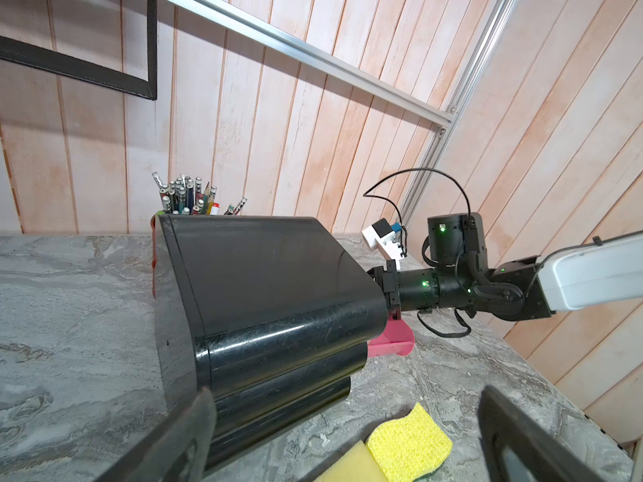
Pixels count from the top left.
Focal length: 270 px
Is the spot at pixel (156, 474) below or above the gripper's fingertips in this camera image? In the camera image, the spot at pixel (156, 474) is below the gripper's fingertips.
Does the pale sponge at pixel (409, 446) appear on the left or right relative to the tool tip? Hmm, right.
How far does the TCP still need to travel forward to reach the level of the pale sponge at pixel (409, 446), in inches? Around 5.2 inches to go.
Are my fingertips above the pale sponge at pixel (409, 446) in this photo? Yes.
